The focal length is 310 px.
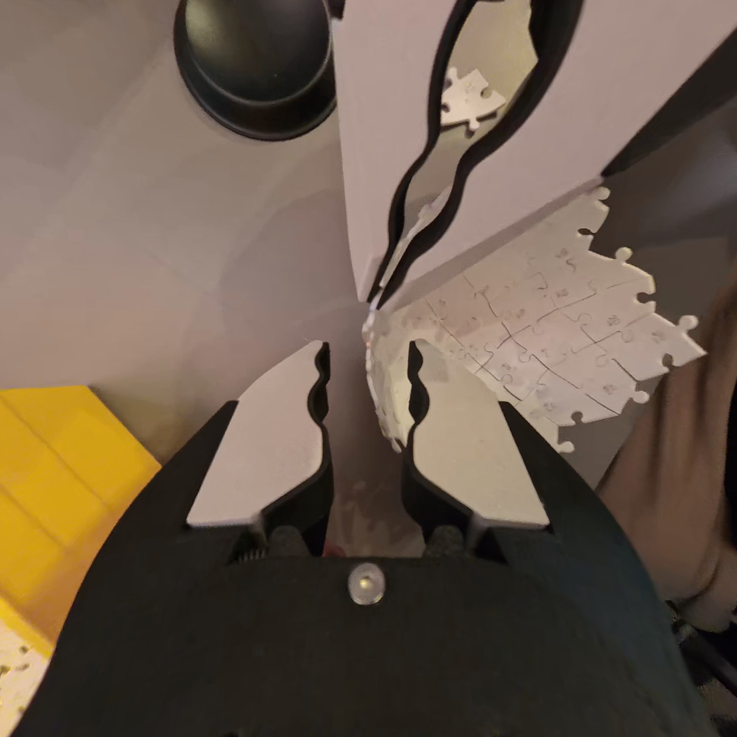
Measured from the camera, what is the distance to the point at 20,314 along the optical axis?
16.9cm

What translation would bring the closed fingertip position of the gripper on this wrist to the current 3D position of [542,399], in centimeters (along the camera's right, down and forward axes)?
(9.2, 2.6, 2.2)

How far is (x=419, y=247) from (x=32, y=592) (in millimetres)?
149

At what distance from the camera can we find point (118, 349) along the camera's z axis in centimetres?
17.5

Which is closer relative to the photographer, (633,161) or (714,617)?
(633,161)

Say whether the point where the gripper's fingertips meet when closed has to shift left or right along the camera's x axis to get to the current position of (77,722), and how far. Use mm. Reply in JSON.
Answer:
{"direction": "left", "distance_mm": 35}

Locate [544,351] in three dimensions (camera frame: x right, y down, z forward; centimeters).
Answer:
(9.2, -0.9, 16.2)

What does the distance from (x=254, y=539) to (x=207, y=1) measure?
24.0 cm

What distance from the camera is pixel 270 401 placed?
0.302 feet

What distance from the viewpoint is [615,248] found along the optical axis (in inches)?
7.71

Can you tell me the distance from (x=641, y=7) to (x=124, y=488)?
0.708ft

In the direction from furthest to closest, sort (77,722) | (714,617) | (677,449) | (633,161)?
(714,617) > (677,449) > (633,161) > (77,722)

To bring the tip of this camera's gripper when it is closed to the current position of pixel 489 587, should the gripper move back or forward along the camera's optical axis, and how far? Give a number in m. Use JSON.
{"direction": "back", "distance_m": 0.094}

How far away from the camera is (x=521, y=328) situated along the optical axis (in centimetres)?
16.4

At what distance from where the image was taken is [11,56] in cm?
15.8

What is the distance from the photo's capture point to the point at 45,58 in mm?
159

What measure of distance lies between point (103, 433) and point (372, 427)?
142 mm

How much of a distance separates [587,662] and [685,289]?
0.845 feet

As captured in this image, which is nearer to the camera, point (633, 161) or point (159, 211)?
point (633, 161)

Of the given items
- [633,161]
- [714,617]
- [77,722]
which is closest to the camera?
[77,722]

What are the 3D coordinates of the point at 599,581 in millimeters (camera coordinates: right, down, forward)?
(39, 36, 53)

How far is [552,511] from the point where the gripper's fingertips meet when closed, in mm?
96

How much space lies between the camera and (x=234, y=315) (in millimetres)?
180

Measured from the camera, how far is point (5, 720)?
0.181 meters

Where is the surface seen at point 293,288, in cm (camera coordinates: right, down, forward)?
(-4.4, -4.7, 18.1)

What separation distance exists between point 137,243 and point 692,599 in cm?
47.0
